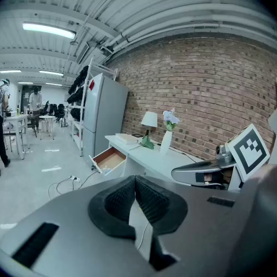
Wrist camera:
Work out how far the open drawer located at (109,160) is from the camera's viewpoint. 0.89 meters.
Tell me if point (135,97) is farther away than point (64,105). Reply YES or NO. NO.
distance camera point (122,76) 1.49 meters.
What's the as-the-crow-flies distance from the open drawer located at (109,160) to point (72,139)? 2.04 meters.
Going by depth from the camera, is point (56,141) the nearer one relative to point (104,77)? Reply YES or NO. NO.
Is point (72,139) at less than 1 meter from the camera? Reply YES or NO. NO.
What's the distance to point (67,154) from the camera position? 1.40 meters.
